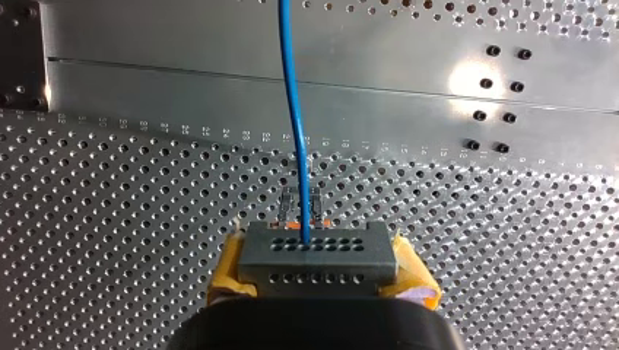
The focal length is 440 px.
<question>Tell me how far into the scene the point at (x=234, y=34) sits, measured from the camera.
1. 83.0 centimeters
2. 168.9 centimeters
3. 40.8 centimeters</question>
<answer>3.</answer>
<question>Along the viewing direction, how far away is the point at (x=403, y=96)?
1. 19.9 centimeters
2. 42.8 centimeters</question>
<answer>2.</answer>
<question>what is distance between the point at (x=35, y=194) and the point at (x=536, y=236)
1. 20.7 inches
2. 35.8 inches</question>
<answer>1.</answer>
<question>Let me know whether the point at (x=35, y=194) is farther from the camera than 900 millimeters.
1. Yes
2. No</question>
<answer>2.</answer>
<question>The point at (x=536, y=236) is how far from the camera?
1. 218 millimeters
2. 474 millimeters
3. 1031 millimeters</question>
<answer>2.</answer>
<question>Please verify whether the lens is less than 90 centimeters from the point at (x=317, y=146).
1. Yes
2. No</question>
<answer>1.</answer>
